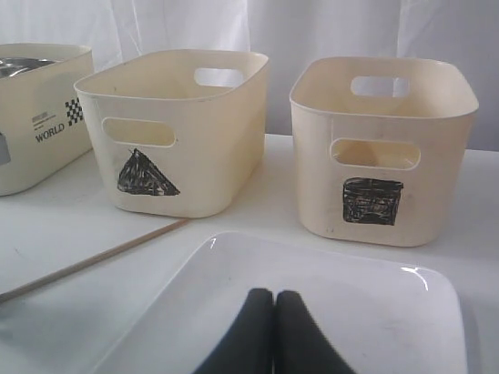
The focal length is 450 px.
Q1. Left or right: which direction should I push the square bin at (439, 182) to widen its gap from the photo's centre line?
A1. Right

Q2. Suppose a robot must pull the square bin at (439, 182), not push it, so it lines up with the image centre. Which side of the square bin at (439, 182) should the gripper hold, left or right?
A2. Left

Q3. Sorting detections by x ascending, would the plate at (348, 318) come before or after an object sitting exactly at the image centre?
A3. After

